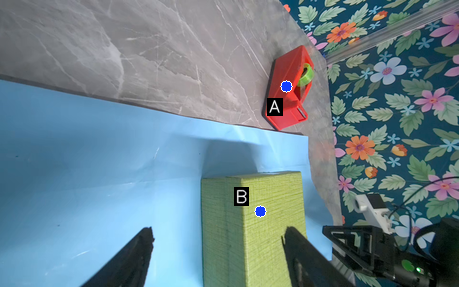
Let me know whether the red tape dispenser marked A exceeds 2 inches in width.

Yes

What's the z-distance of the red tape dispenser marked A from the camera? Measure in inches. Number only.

12.2

